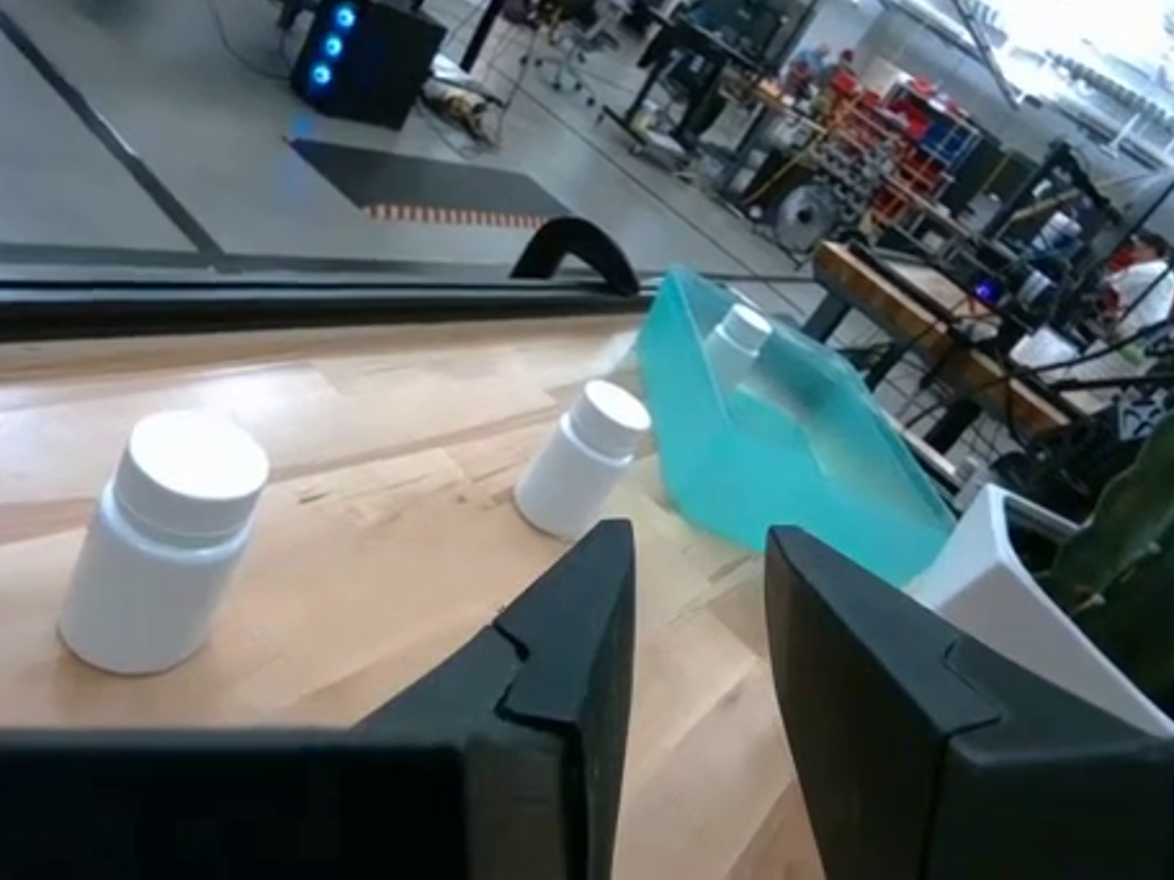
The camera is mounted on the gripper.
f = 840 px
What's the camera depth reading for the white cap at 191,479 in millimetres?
Roughly 217 mm from the viewpoint.
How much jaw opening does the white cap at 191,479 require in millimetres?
The white cap at 191,479: about 34 mm.
